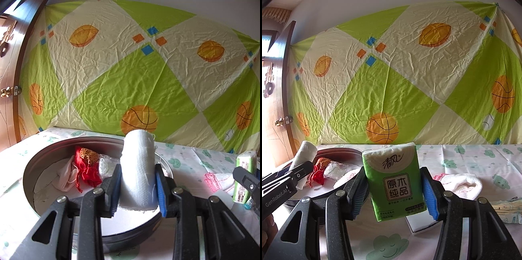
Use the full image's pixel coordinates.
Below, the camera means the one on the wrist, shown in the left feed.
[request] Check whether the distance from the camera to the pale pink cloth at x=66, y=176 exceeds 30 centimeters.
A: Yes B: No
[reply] B
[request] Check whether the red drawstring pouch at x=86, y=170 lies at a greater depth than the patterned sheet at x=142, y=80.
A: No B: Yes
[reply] A
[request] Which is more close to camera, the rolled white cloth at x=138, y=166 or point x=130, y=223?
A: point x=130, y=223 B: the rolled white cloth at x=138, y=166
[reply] B
